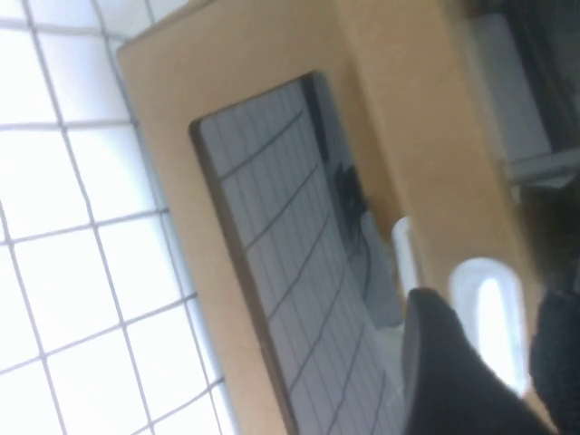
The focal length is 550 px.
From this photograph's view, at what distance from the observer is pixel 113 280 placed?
25.8cm

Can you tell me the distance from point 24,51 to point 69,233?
0.282ft

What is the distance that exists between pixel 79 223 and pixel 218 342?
9.5 cm

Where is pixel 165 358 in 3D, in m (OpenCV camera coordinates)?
(-0.058, 0.066, 0.270)

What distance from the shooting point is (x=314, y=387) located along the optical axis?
27.2cm

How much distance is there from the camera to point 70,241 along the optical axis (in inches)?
9.65

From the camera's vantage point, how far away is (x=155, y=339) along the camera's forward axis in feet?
0.88

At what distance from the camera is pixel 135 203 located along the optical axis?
0.917ft

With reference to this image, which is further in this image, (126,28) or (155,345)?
(126,28)

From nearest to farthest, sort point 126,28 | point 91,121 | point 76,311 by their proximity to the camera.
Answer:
point 76,311 < point 91,121 < point 126,28

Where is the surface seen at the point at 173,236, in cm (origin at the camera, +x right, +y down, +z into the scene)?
(-5.9, 0.7, 29.5)

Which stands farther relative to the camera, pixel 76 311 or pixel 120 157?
pixel 120 157

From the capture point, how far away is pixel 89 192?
0.26 metres

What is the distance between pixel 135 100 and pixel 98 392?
0.468 ft

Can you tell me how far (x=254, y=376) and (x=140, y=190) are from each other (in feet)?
0.37

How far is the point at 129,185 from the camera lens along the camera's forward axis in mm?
279

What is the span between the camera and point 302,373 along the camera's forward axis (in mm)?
273
